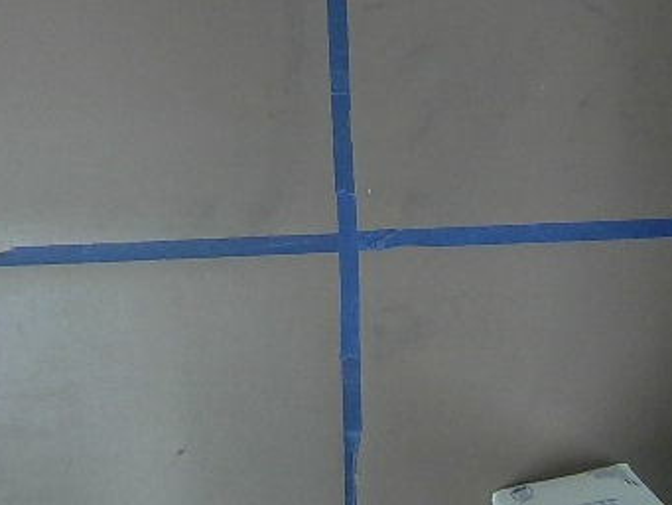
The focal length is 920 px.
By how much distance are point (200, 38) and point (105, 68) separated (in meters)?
0.051

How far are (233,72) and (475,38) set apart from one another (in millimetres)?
125

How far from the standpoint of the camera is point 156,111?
1.532 ft

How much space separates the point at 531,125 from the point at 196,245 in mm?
184

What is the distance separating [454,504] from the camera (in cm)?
50.1

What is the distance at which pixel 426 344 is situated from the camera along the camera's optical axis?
48.9 centimetres

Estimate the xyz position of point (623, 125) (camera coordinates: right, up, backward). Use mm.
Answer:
(148, 66, -479)

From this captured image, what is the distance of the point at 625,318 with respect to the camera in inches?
19.37

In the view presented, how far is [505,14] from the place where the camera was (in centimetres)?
46.9

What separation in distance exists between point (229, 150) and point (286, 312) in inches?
3.54

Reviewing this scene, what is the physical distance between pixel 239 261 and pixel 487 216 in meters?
0.132

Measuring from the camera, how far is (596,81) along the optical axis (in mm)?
475

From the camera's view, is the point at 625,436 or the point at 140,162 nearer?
the point at 140,162

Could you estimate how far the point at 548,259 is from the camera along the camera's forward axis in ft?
1.594

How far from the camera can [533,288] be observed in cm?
48.8

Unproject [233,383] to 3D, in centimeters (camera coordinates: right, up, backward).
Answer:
(-5.5, -7.0, -48.7)

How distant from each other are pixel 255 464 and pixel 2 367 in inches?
5.66

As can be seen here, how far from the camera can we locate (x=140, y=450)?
1.606 feet

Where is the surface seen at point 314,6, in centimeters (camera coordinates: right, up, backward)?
(-1.1, 12.5, -46.4)
